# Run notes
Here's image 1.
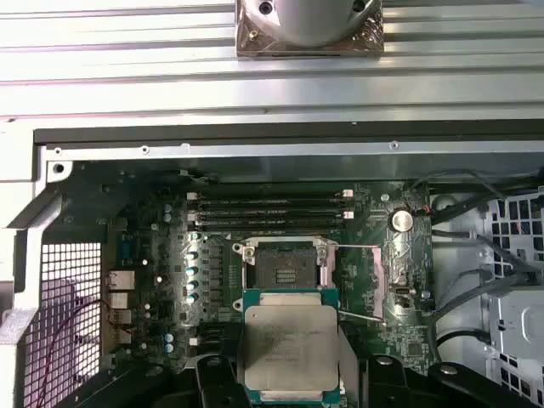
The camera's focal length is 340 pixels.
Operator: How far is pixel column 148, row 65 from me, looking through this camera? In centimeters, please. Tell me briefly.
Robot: About 37.0 centimetres.
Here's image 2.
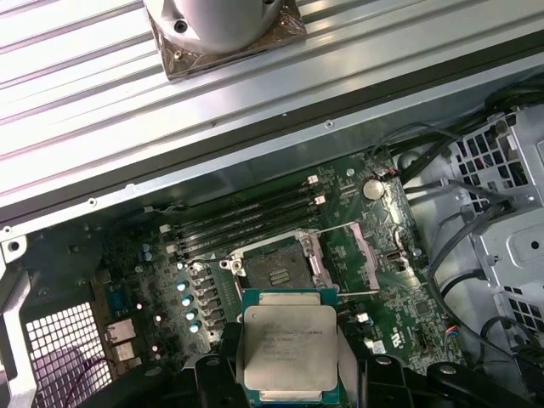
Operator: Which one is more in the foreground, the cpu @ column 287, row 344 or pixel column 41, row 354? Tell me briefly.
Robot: The nearer one is the cpu @ column 287, row 344.
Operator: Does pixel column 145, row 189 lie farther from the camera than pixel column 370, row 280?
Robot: no
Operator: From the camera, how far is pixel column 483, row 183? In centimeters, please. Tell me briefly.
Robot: 30.7 centimetres, roughly.
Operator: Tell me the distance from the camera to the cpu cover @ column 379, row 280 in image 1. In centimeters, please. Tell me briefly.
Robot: I'd say 32.5 centimetres.
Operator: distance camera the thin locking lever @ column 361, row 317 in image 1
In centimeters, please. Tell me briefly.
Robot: Somewhere near 32.2 centimetres.
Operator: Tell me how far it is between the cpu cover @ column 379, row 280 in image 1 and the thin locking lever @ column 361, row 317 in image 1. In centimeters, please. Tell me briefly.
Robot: roughly 3.9 centimetres
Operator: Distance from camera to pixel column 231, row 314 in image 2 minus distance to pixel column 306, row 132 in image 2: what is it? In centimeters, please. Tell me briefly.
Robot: 13.7 centimetres, approximately.
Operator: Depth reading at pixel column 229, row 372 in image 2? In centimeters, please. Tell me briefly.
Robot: Close to 10.4 centimetres.
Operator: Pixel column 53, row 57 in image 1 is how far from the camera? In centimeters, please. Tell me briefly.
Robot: Around 36.4 centimetres.
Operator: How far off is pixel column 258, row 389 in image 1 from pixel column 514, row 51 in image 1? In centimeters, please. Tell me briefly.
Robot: Best guess: 41.9 centimetres.
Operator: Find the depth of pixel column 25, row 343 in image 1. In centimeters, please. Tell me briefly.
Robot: 20.4 centimetres.
